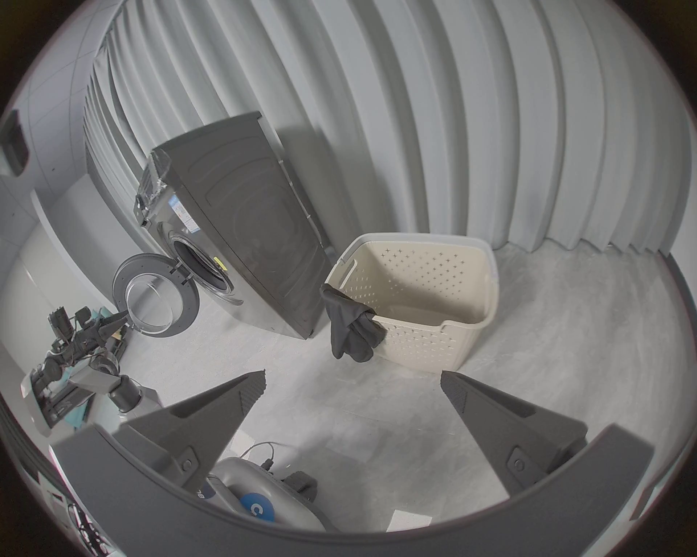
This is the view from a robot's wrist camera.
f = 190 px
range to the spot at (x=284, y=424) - 22.1 inches.
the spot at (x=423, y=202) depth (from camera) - 30.4 inches.
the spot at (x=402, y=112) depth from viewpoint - 20.1 inches.
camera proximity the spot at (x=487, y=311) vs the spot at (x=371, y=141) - The spot at (x=487, y=311).
